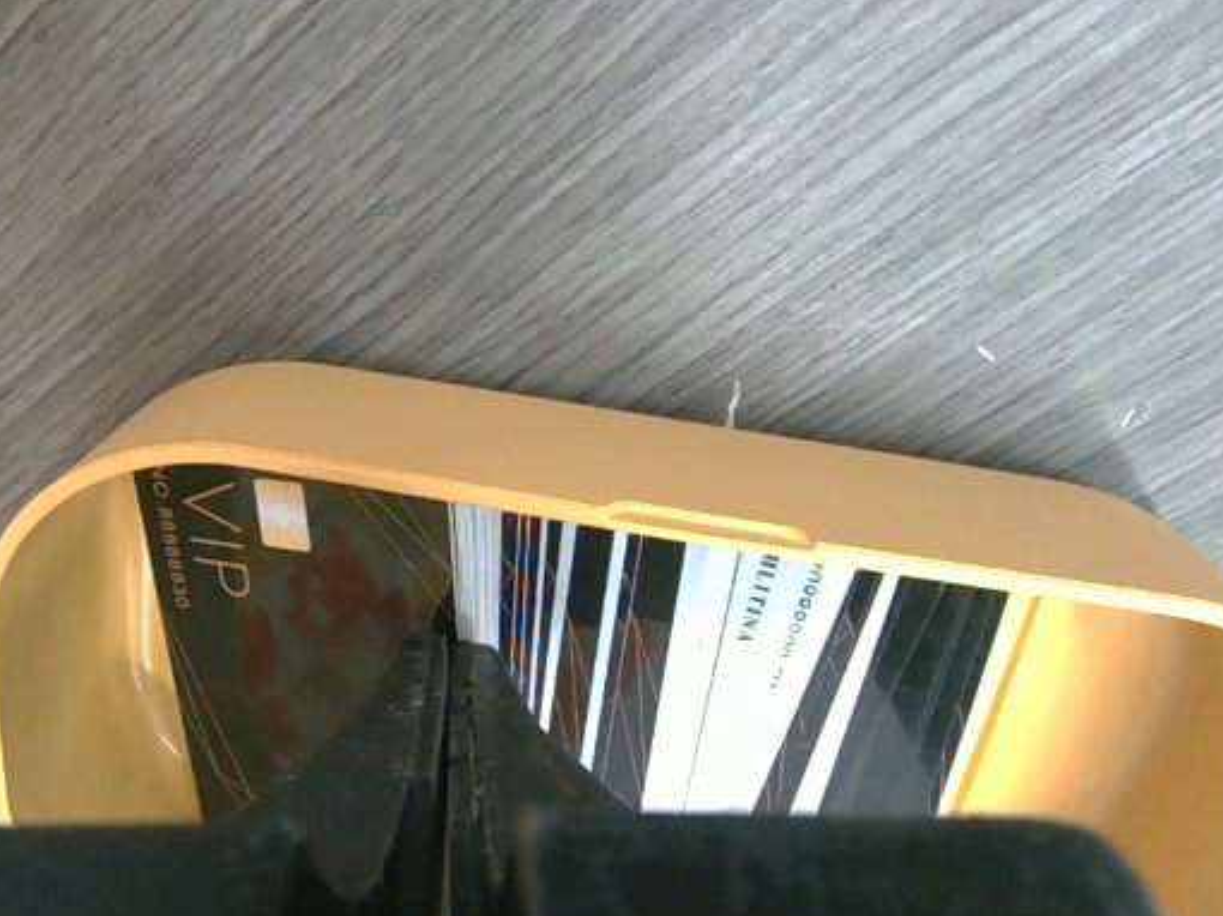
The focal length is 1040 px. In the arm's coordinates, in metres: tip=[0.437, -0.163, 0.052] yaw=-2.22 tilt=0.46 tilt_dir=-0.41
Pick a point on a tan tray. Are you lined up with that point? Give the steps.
Tan tray: at (1183, 737)
Spot straight below the gripper: (457, 599)
Error right in the image ≈ 0.113 m
Error up in the image ≈ -0.018 m
Image right, in the arm's axes = (cos(yaw), sin(yaw)) = (cos(-2.22), sin(-2.22)) = (-0.605, -0.797)
Image up, in the arm's axes = (-sin(yaw), cos(yaw)) = (0.797, -0.605)
Move = error right × image right + error up × image up = 0.113 × (-0.605, -0.797) + (-0.018) × (0.797, -0.605) = (-0.083, -0.079) m
Target = tip + move = (0.437, -0.163) + (-0.083, -0.079) = (0.354, -0.242) m
Length of the move = √((-0.083)² + (-0.079)²) = 0.115 m
Lined up (within 0.02 m)? 0.115 ≥ 0.02, so no
